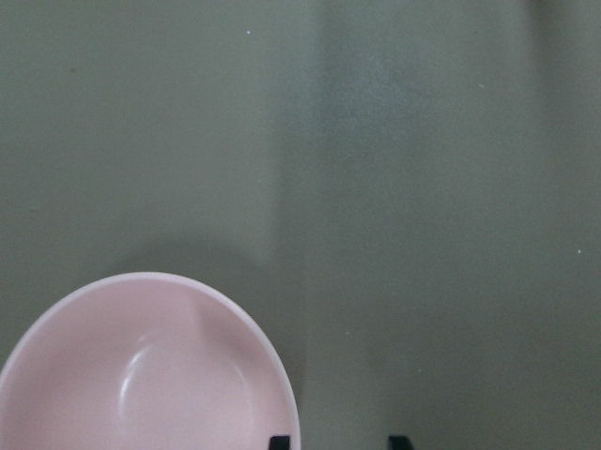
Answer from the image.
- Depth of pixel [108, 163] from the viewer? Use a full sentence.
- Pixel [108, 163] appears at a camera distance of 26.4 cm.
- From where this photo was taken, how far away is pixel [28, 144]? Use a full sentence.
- Pixel [28, 144] has a depth from the camera of 27.5 cm.
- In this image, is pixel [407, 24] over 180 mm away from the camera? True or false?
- true
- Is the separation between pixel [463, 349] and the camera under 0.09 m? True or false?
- false
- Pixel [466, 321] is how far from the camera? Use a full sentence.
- Pixel [466, 321] appears at a camera distance of 21.7 cm.
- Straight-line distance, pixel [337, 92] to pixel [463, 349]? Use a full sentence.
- In the real scene, pixel [337, 92] and pixel [463, 349] are separated by 15.7 cm, point to point.
